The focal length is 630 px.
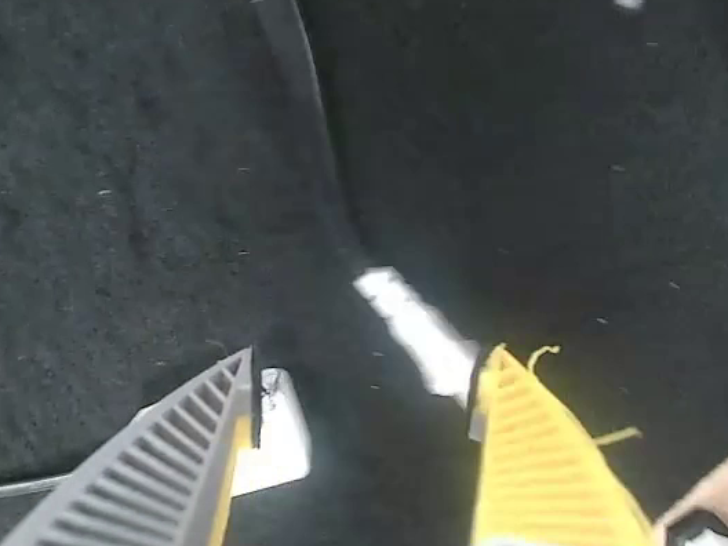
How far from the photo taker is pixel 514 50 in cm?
18.1

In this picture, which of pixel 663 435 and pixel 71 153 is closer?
pixel 71 153

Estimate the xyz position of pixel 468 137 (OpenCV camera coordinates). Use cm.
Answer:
(3.0, -3.9, 18.5)

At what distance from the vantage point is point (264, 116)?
18.0 centimetres

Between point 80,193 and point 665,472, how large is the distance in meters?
0.207

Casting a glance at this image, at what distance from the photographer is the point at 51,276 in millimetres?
186

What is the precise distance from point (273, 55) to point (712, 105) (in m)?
0.126

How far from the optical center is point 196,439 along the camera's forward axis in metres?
0.098

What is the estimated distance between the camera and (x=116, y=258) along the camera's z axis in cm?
18.6

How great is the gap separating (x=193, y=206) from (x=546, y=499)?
13.3 cm

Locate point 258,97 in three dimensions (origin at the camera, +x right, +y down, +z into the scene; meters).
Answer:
(-0.030, -0.050, 0.179)

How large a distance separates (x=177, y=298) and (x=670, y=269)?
151mm

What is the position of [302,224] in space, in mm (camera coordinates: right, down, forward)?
(-18, -15, 188)

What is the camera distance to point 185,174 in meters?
0.182

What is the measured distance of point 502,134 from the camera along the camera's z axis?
0.610 feet

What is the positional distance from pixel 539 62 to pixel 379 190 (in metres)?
0.057

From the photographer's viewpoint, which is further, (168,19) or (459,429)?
(459,429)

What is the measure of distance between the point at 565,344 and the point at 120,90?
0.154 metres

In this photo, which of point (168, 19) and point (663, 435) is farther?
point (663, 435)

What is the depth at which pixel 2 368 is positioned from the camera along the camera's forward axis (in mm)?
191

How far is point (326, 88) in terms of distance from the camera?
180mm
